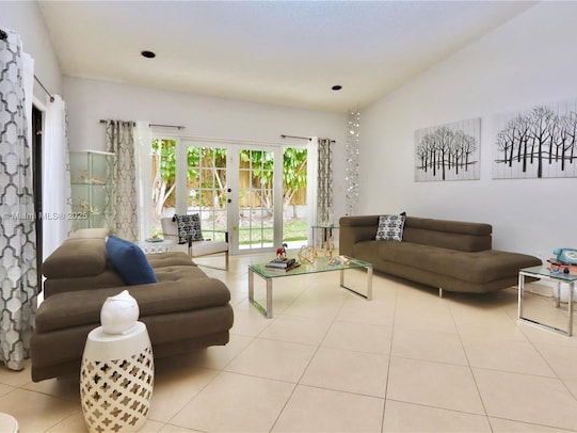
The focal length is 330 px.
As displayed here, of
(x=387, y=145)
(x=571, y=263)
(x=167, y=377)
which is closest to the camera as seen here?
(x=167, y=377)

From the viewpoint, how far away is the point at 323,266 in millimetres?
3242

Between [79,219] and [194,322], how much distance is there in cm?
312

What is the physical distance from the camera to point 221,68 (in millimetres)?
4315

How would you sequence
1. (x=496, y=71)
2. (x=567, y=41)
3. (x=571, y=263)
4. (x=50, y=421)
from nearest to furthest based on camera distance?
(x=50, y=421), (x=571, y=263), (x=567, y=41), (x=496, y=71)

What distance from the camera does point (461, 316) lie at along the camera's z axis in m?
2.83

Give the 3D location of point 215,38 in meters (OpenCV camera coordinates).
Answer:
(-0.79, -1.93, 3.59)

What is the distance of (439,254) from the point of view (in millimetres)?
3382

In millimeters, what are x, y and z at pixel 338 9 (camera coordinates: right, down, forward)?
(479, -1979, 3131)

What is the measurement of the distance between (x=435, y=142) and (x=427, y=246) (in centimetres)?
160

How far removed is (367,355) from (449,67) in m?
4.00

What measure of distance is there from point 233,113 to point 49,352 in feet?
15.1

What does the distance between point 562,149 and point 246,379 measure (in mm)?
3581

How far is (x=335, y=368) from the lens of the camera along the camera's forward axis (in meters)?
1.97

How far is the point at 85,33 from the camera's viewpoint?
3.46 metres

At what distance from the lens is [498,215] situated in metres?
3.79

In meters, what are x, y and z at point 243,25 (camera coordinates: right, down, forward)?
(-0.45, -1.94, 3.35)

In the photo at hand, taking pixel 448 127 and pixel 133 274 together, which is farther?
pixel 448 127

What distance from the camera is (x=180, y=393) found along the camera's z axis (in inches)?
68.1

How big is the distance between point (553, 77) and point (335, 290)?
10.1ft

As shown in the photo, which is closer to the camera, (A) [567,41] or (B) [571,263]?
(B) [571,263]

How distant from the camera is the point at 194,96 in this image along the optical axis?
5.24 meters

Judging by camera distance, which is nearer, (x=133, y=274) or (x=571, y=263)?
(x=133, y=274)
